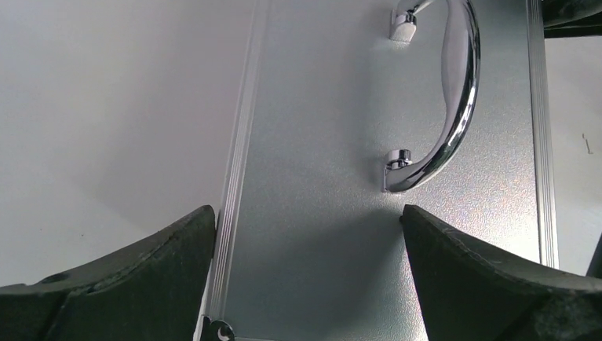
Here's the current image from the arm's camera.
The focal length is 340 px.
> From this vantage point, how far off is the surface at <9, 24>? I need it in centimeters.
34.6 cm.
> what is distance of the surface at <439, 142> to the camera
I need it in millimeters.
124 mm.
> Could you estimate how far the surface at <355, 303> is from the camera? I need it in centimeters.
14.1 cm.
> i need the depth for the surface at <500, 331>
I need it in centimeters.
7.1 cm.
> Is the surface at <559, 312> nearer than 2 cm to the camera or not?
No.
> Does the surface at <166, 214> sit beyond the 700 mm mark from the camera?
No.
